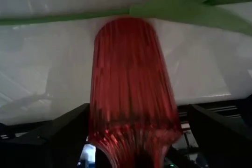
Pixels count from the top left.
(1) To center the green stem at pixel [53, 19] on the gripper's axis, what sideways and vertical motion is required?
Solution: 6.7 cm to the left and 6.4 cm up
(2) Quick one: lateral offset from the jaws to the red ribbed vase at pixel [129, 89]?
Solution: 0.9 cm to the left
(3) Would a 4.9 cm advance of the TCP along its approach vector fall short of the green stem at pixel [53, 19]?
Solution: no
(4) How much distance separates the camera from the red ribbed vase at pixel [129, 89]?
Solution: ~8.7 cm
